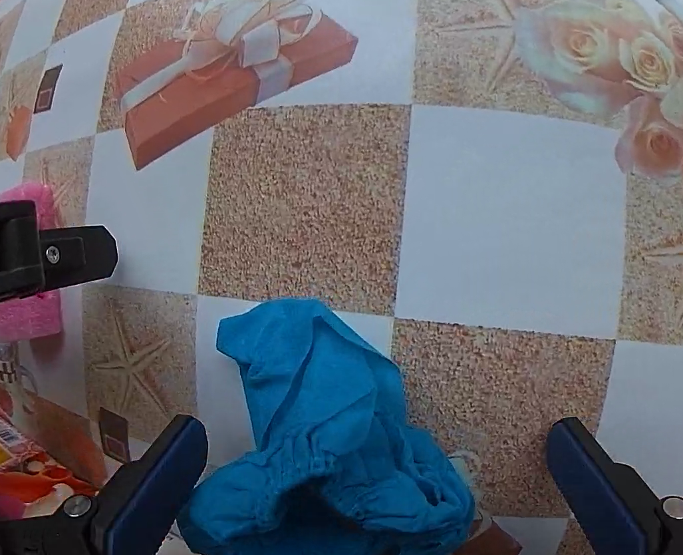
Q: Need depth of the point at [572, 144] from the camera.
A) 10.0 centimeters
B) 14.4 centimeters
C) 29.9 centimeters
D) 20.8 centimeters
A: A
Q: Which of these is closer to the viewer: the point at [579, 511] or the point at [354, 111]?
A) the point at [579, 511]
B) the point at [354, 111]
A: A
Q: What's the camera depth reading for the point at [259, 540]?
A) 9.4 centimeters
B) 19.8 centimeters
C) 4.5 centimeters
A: A
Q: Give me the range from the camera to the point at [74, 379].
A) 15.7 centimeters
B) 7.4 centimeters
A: A
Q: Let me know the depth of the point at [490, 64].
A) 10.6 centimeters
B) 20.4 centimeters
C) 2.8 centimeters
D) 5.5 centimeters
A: A
